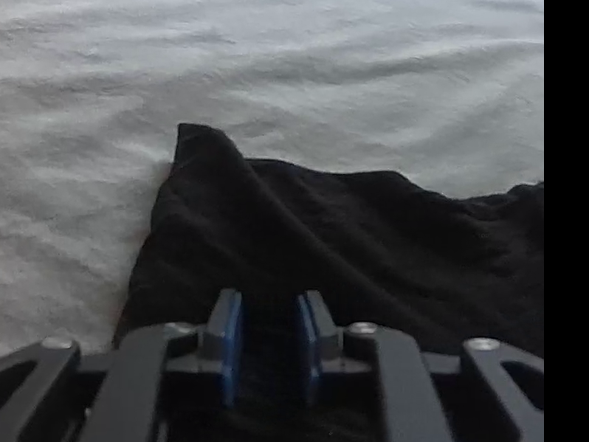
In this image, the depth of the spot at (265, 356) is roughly 149 mm.
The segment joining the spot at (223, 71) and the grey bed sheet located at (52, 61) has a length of 86 mm.
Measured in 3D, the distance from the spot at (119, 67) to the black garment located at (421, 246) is 162 mm.
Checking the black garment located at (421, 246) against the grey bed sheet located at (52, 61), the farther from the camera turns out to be the grey bed sheet.
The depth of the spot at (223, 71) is 267 mm.
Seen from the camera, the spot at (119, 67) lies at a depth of 252 mm.
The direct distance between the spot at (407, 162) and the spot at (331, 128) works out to 38 mm.
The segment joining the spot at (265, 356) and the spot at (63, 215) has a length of 84 mm.
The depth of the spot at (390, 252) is 188 mm.
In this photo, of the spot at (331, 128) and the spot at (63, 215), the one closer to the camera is the spot at (63, 215).
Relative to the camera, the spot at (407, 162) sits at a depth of 245 mm.
